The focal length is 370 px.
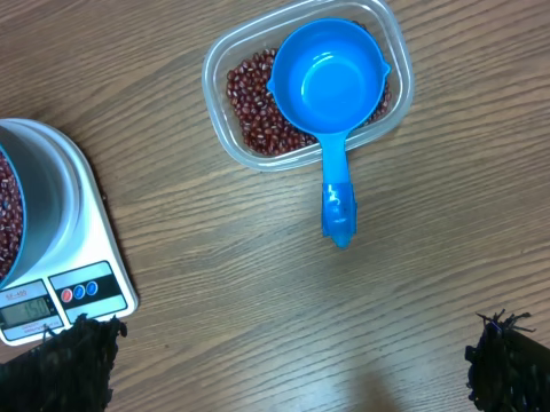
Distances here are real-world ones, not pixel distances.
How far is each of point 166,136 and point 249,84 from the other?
4.26 inches

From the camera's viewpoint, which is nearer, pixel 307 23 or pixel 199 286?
pixel 307 23

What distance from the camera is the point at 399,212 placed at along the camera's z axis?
35.5cm

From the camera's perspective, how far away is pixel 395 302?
0.36m

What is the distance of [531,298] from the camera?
345 mm

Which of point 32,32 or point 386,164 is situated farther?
point 32,32

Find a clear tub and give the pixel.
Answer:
(211,85)

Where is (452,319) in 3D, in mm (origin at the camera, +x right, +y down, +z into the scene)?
(176, 114, 358)

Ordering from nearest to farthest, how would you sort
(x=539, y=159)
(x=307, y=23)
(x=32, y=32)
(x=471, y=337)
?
(x=307, y=23), (x=539, y=159), (x=471, y=337), (x=32, y=32)

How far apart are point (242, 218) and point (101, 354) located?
287 millimetres

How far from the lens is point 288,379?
0.39 meters

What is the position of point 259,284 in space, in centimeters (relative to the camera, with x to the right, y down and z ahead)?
(-1.5, 8.0, 38.2)

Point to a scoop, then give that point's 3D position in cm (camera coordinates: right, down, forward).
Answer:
(328, 79), at (4.7, -11.1, 32.1)

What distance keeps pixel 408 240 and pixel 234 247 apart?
0.570ft

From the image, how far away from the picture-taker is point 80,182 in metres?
0.37

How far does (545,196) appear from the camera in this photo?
335mm

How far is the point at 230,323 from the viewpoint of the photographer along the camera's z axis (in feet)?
1.28

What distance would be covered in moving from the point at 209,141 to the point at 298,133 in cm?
10.1

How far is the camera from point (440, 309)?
35.9 cm
